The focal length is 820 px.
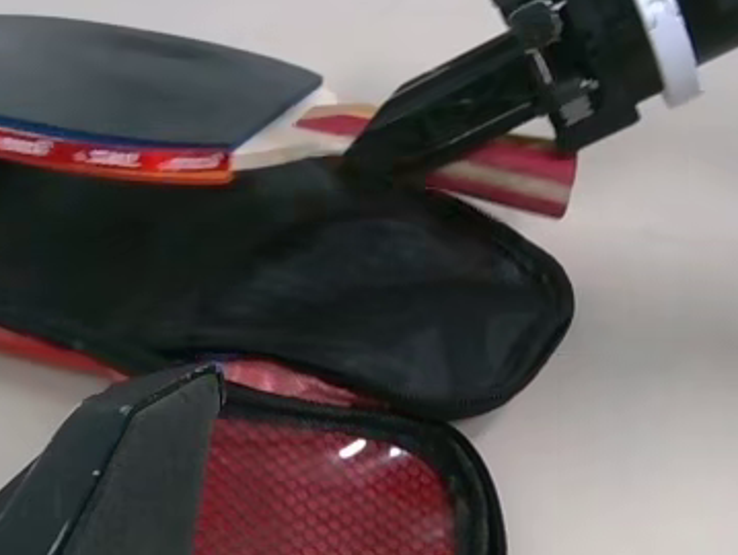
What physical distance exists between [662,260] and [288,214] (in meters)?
0.15

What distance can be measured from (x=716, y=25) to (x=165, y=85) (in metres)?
0.19

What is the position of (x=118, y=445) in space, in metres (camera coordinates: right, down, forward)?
(-0.022, 0.015, 0.073)

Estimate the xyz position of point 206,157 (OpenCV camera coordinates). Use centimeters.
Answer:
(-5.1, -3.7, 26.1)

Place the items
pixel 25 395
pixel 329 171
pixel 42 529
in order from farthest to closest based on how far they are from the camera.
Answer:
pixel 329 171 > pixel 25 395 > pixel 42 529

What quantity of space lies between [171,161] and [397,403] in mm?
102

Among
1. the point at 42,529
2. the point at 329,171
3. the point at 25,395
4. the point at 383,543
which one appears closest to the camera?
the point at 42,529

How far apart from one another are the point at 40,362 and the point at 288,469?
100 mm

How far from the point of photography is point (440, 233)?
0.31m

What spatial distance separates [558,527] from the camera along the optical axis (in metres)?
0.23

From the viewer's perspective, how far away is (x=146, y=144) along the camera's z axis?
10.07 inches

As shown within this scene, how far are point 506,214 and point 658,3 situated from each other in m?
0.12

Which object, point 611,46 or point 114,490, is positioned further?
point 611,46

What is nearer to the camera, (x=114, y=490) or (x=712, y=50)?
(x=114, y=490)

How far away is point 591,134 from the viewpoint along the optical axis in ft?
0.87

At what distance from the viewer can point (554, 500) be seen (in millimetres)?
234

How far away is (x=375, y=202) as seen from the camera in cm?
31.7

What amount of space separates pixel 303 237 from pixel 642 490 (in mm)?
151

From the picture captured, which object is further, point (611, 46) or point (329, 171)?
point (329, 171)

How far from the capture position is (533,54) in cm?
25.1

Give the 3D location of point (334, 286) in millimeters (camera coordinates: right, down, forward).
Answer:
(-12, 4, 287)

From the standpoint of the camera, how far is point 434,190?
1.058ft

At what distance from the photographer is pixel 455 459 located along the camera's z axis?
0.23 meters
